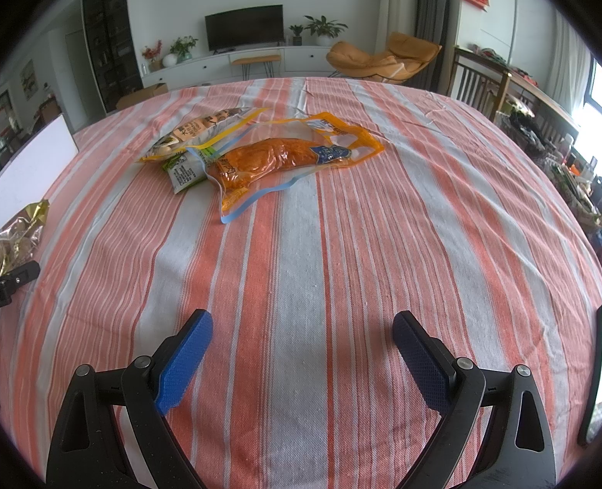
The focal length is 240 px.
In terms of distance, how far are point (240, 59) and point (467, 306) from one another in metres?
2.787

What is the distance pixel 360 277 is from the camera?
0.431ft

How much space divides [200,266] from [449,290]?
15.4cm

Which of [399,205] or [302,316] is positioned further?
[399,205]

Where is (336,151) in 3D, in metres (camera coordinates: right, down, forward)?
(0.033, -0.086, 0.209)

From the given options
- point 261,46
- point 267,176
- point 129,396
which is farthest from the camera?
point 261,46

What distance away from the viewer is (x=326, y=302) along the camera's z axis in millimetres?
123

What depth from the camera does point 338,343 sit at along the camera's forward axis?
0.357 ft

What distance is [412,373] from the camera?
0.270 feet

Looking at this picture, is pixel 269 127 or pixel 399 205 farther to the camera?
pixel 269 127

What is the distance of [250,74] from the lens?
2.042 metres

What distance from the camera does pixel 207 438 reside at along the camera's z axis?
77mm

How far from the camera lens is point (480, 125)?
31.8 cm

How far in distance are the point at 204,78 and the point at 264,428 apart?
296.0cm

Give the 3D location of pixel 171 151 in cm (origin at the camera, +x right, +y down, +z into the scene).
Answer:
(-11.3, -8.2, 17.4)

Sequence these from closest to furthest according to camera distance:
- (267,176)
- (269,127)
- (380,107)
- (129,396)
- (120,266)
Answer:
(129,396), (120,266), (267,176), (269,127), (380,107)

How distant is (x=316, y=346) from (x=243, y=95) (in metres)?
0.398

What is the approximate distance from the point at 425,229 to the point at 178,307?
169mm

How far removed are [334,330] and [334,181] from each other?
0.386 ft

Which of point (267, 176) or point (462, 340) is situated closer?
point (462, 340)

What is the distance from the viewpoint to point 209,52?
1.920 meters

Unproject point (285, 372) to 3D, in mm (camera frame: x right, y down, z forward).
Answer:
(-7, 60, 100)

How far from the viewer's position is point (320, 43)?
187.7 cm
